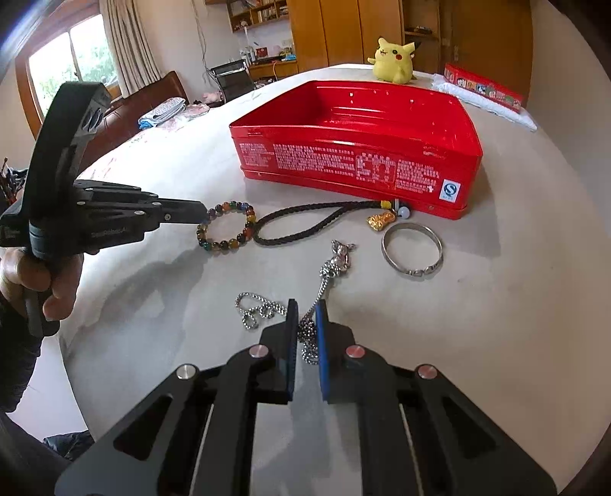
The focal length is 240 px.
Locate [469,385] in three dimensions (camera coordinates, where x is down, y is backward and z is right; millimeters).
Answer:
(81, -97, 98)

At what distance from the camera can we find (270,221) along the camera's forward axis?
0.673 ft

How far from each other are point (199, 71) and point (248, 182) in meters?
3.06

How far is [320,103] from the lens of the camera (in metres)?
0.35

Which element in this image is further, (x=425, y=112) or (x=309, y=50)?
(x=309, y=50)

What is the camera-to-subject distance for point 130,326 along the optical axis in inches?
5.91

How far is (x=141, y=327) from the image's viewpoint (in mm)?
149

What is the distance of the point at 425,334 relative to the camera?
0.412 ft

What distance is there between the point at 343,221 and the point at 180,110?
2437mm

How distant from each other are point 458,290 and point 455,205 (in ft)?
0.25

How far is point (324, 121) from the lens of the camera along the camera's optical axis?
0.35 metres

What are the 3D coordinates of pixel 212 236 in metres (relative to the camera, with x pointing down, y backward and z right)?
(-0.012, -0.204, -0.087)

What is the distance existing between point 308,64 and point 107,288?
8.409 ft

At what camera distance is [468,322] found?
12.3 cm

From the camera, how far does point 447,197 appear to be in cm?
16.8

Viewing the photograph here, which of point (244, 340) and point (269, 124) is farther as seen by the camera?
point (269, 124)

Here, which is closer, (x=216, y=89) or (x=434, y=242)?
(x=434, y=242)

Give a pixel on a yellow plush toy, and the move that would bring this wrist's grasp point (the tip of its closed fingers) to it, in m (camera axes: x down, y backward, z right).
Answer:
(393, 59), offset (-0.591, -0.348, 0.252)

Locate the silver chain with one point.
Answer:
[328, 275]
